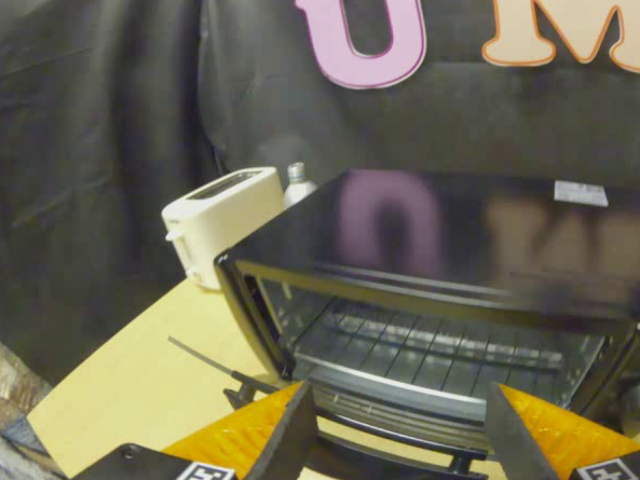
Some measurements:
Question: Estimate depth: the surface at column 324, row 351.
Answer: approx. 0.323 m

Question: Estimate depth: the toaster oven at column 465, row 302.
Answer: approx. 0.162 m

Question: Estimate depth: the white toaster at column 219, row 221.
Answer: approx. 0.535 m

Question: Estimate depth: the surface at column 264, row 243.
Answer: approx. 0.265 m

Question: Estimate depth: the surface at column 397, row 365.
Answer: approx. 0.312 m

